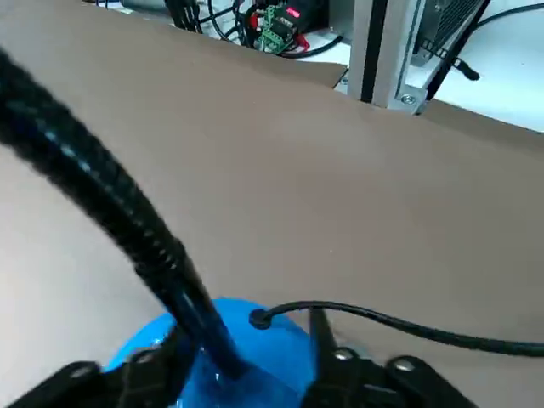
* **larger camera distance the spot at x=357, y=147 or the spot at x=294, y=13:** The spot at x=294, y=13
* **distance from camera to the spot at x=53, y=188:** 273 mm
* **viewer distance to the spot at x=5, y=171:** 291 mm
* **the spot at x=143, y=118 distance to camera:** 310 mm
